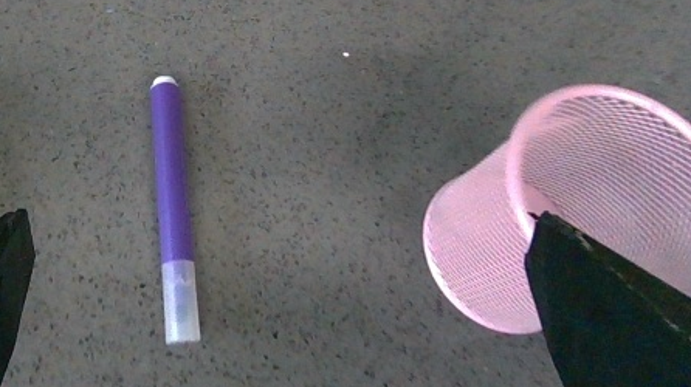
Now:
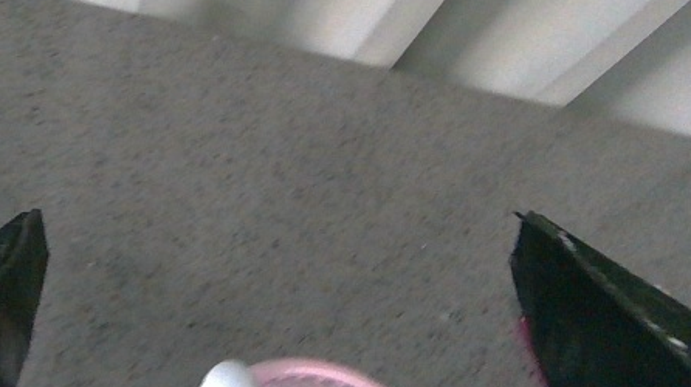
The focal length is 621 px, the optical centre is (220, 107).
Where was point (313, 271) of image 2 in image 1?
[539, 56]
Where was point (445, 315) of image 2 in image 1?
[660, 79]
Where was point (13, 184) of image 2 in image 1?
[286, 20]
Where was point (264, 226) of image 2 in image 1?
[490, 25]
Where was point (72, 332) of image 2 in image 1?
[363, 121]
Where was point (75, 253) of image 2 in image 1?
[348, 65]
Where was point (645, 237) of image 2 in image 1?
out of view
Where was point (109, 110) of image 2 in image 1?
out of view
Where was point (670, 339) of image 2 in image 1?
on the gripper
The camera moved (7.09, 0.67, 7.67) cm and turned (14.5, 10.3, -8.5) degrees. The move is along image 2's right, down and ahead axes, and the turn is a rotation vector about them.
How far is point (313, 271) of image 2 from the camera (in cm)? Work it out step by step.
Same point in image 1: (539, 56)
Lens distortion: small
Corrected for the turn = (539, 56) rotated by (-14.5, -10.3, 8.5) degrees = (406, 250)
Shift in x = 406 - 313 = 93 px
Pixels from centre = 406 - 220 = 186 px
Depth = (focal length * move right - pixels from centre * move ahead) / shift = (621 * 7.09 - 186 * 7.67) / 93 = (4402.89 - 1426.62) / 93 = 2976.27 / 93 = 32.0 cm
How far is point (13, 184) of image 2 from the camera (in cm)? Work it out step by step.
Same point in image 1: (286, 20)
Lens distortion: small
Corrected for the turn = (286, 20) rotated by (-14.5, -10.3, 8.5) degrees = (174, 180)
Shift in x = 174 - 13 = 161 px
Pixels from centre = 174 - 220 = -46 px
Depth = (focal length * move right - pixels from centre * move ahead) / shift = (621 * 7.09 - (-46) * 7.67) / 161 = (4402.89 - (-352.82)) / 161 = 4755.71 / 161 = 29.5 cm
